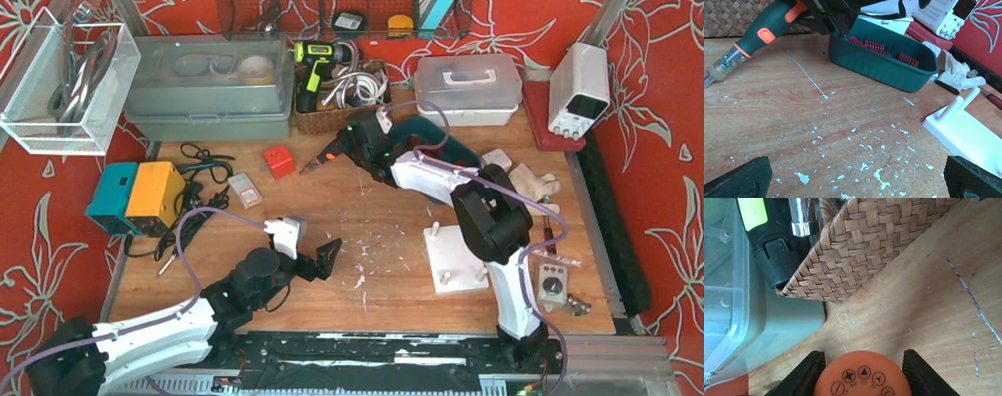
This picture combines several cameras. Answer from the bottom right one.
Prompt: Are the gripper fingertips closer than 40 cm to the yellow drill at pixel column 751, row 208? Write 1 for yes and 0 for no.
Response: 1

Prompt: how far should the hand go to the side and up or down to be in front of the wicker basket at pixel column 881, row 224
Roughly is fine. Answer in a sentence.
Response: Shift 1 cm right and 4 cm up.

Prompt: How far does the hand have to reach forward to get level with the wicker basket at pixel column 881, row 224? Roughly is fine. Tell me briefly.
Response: Still 10 cm.

